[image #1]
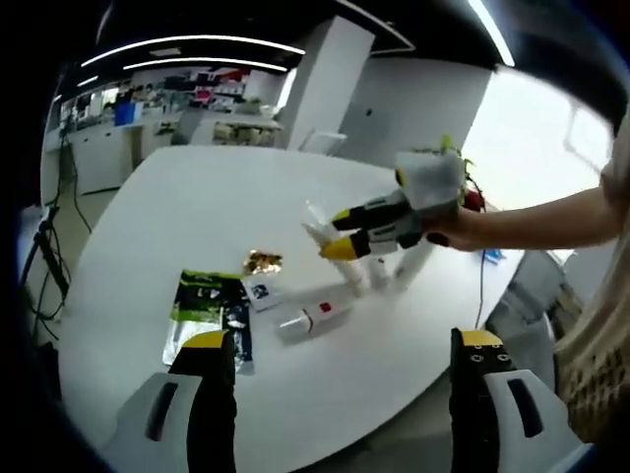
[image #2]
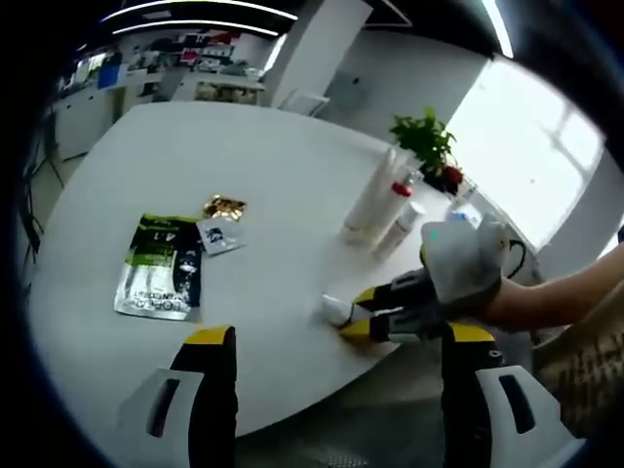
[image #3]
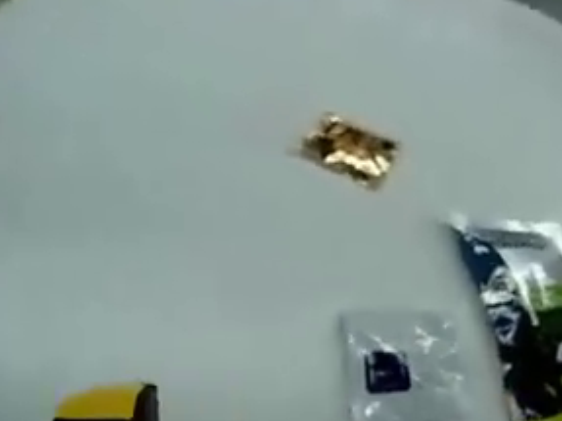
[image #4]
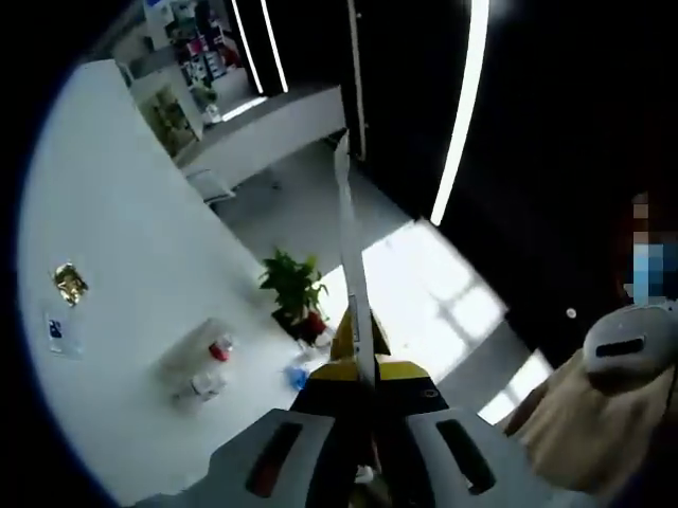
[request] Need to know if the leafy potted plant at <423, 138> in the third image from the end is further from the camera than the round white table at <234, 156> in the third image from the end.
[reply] Yes.
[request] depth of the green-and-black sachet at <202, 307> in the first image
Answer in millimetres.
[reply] The green-and-black sachet at <202, 307> in the first image appears at a camera distance of 228 mm.
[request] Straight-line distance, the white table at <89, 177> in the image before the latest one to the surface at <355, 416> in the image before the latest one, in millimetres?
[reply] The real-world distance between the white table at <89, 177> in the image before the latest one and the surface at <355, 416> in the image before the latest one is approximately 201 mm.
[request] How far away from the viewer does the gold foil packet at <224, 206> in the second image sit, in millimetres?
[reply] Measured from the camera, the gold foil packet at <224, 206> in the second image is 302 mm away.
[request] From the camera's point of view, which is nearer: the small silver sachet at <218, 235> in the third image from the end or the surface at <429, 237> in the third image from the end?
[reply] Of the small silver sachet at <218, 235> in the third image from the end and the surface at <429, 237> in the third image from the end, nearest the camera position is the surface at <429, 237> in the third image from the end.
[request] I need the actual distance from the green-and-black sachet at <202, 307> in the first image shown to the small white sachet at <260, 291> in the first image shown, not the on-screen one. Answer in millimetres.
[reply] The vector from the green-and-black sachet at <202, 307> in the first image shown to the small white sachet at <260, 291> in the first image shown has a length of 91 mm.
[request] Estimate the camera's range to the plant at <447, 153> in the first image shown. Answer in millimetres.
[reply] The plant at <447, 153> in the first image shown is at a depth of 189 mm.
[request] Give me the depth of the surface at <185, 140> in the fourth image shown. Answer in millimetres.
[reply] Measured from the camera, the surface at <185, 140> in the fourth image shown is 1961 mm away.
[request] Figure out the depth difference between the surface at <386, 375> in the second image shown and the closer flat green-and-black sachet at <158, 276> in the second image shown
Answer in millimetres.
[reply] Along the optical axis, the surface at <386, 375> in the second image shown is offset behind the flat green-and-black sachet at <158, 276> in the second image shown by 48 mm.
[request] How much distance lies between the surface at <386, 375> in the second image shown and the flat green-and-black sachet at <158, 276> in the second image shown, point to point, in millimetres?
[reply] Between the surface at <386, 375> in the second image shown and the flat green-and-black sachet at <158, 276> in the second image shown, the distance is 306 mm.
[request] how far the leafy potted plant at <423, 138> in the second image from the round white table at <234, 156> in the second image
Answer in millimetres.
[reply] As the crow flies, the leafy potted plant at <423, 138> in the second image to the round white table at <234, 156> in the second image is 861 mm.
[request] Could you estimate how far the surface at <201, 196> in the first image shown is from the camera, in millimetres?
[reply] The distance between the lens and the surface at <201, 196> in the first image shown is 443 mm.
